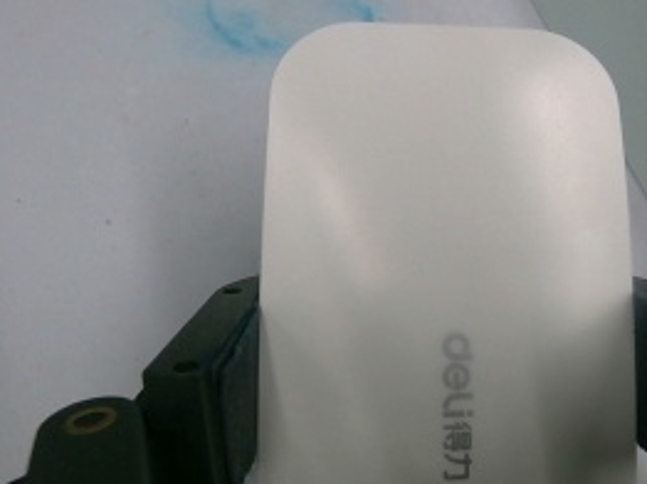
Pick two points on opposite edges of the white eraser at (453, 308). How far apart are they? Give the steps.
Real span ≈ 6.0 cm
Edge pixels: (262, 308), (630, 308)
Span in pixels = 630 - 262 = 368 px
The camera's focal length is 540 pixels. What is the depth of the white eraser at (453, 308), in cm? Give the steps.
Depth = focal length * real span / span in pixels = 540 * 6.0 / 368 = 8.8 cm
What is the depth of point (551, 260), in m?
0.087
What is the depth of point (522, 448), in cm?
8.5
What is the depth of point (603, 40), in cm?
16.6
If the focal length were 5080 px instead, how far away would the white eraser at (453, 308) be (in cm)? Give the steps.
Depth = focal length * real span / span in pixels = 5080 * 6.0 / 368 = 82.8 cm
